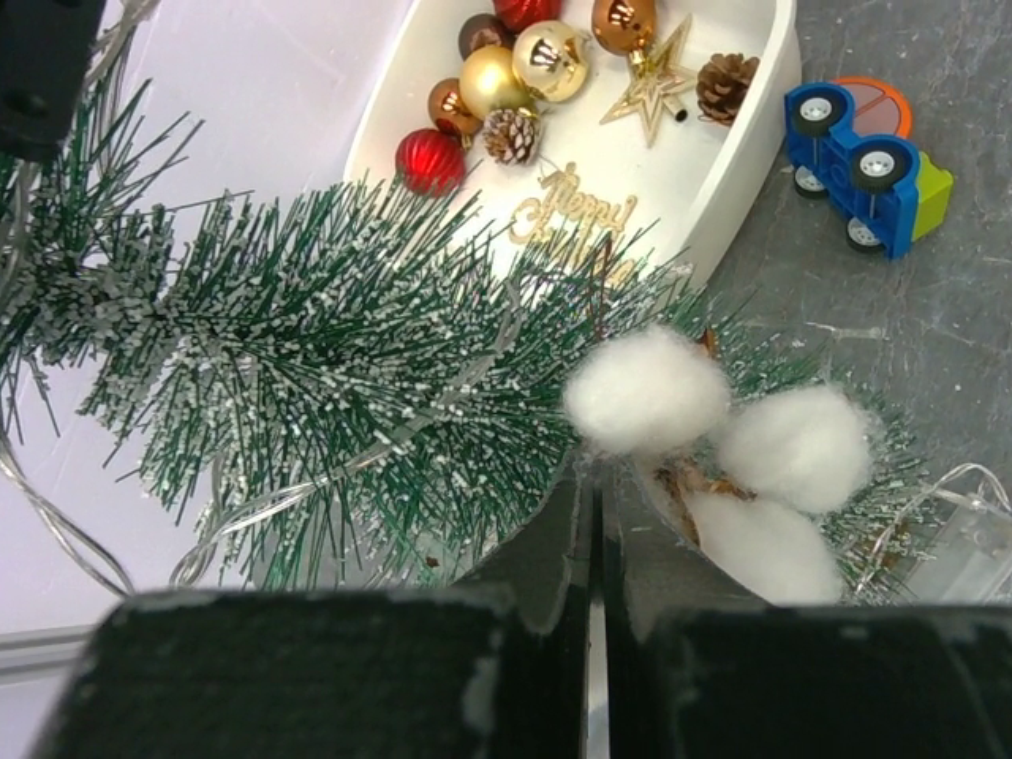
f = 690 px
Operator: First claim: the gold bauble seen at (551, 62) is nearer the camera than the boll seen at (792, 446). Second claim: the boll is nearer the camera than the gold bauble. Which is false, the second claim or the first claim?
Robot: The first claim
Operator: A robot reported the gold star as the less distant object compared with the boll. Was that report accurate?
Robot: No
Operator: If a flashlight at the boll were aimed straight at the gold bauble, which way across the photo would its beam point, left or right?
Robot: Left
Operator: Scanning the picture left to right like English text, which would you reach first, the boll or the gold bauble?
Robot: The gold bauble
Operator: Which way should the wrist camera pan, right or left, to bring the gold star to the middle of the image?
Robot: Right
Operator: If the camera pans steadily, which direction, left or right, keeps the gold star in view the longest?
Robot: Right
